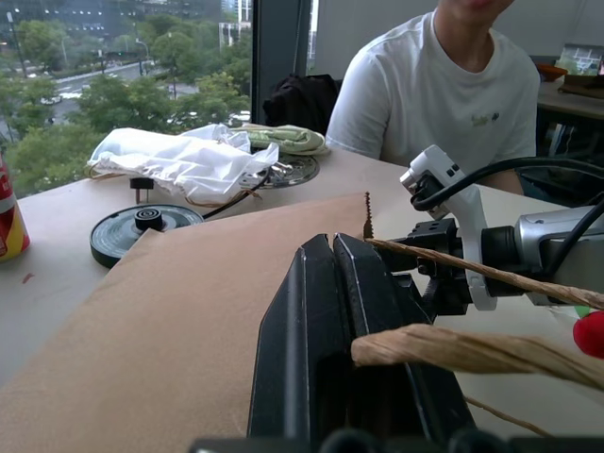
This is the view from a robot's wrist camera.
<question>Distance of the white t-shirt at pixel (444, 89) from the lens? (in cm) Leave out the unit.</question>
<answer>74.3</answer>
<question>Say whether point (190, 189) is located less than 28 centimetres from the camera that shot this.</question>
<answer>No</answer>
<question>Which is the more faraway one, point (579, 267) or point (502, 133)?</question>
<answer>point (502, 133)</answer>
